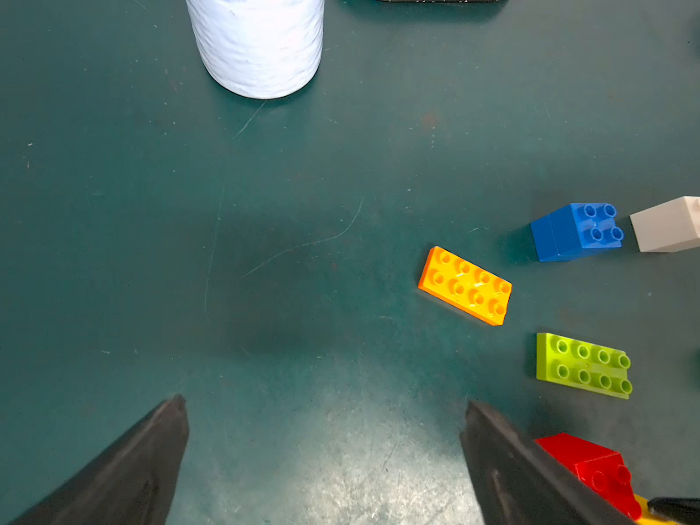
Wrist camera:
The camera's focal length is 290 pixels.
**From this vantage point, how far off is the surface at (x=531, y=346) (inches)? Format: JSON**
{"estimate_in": 9.0}

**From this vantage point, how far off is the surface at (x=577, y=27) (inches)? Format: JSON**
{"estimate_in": 12.6}

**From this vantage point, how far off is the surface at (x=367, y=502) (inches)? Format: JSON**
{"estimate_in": 7.3}

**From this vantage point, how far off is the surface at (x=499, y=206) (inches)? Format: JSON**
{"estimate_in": 10.0}

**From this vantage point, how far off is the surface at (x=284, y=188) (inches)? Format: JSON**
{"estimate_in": 8.7}

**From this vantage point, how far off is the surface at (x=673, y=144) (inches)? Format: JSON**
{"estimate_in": 12.0}

